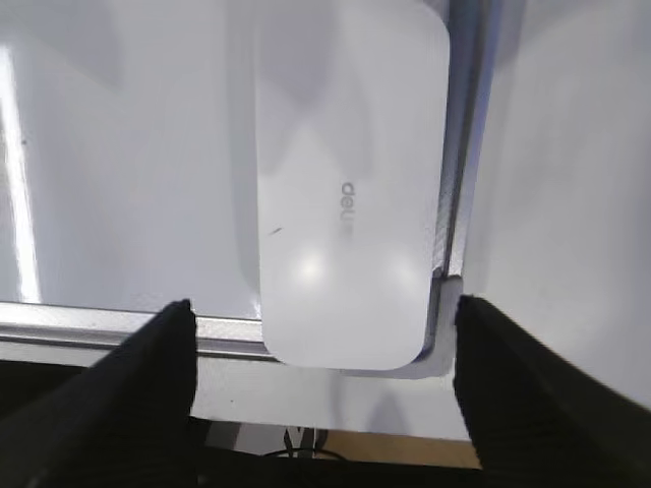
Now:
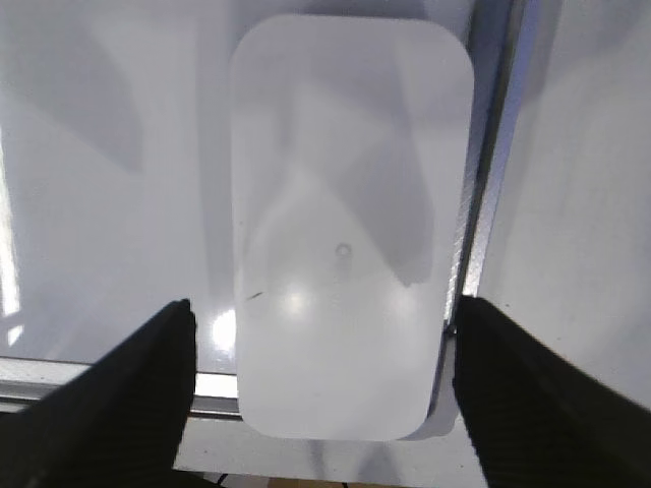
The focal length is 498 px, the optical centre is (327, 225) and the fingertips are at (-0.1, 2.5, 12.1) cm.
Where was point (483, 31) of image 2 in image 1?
[460, 1]
